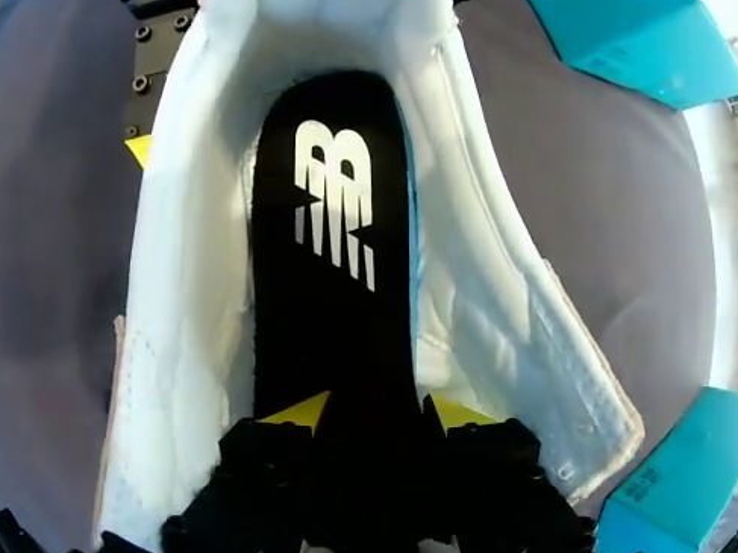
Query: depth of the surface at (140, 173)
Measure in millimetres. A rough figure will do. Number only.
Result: 119
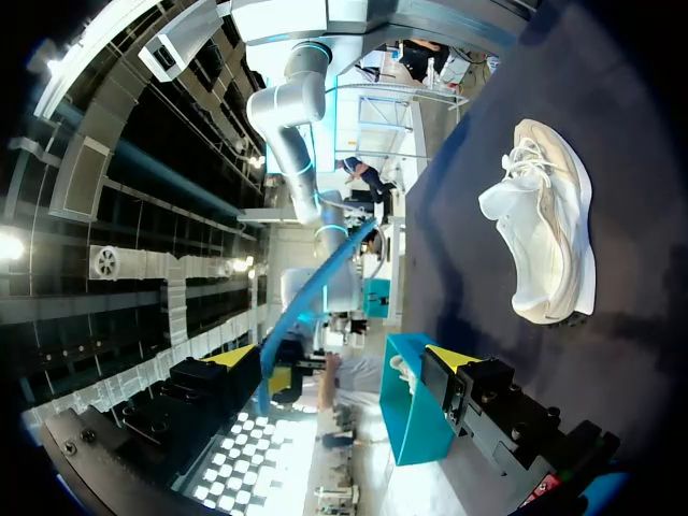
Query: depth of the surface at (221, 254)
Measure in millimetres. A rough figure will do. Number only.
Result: 6119
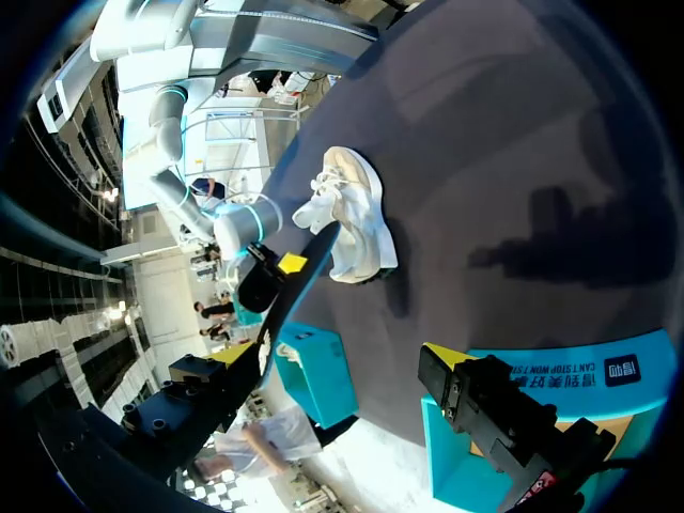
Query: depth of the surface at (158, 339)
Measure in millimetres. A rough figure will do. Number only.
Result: 5174
